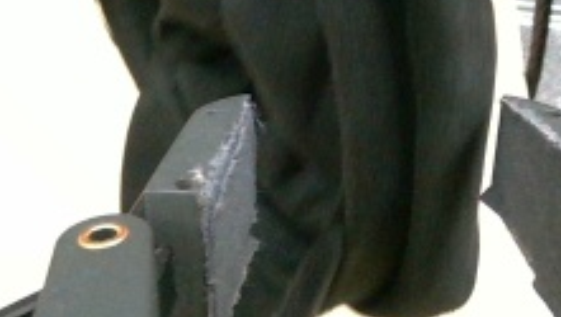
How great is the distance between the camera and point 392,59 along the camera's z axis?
4.49 inches

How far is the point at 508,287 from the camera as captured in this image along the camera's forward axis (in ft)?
0.934

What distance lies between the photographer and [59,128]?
14.07 inches

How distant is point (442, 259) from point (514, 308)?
0.174m

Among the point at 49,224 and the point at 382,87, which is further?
the point at 49,224

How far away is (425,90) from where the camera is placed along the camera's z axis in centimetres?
11.4

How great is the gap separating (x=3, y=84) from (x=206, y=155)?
1.147ft

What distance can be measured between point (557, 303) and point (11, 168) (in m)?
0.329

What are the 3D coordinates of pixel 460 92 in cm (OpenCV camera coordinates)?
(3.7, -1.4, 11.0)

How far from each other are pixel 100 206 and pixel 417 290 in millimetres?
230

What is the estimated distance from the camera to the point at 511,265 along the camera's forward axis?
0.956 ft

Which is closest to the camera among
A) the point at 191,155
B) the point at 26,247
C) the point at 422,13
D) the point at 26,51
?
the point at 191,155

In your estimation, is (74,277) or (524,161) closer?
(74,277)

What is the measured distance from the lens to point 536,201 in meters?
0.087

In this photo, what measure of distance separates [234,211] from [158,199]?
0.018 m

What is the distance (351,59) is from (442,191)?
36mm

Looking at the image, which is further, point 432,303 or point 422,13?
point 432,303

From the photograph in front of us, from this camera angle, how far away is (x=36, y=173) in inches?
13.36

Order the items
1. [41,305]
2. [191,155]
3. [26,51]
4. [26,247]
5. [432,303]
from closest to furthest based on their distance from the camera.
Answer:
[41,305]
[191,155]
[432,303]
[26,247]
[26,51]

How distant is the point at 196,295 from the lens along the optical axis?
3.05 inches

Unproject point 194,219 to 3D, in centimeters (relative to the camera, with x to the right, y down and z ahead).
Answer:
(-1.1, 0.8, 7.3)

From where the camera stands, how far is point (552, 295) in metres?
0.084

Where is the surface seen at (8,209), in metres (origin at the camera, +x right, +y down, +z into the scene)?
(-0.152, 0.027, 0.328)
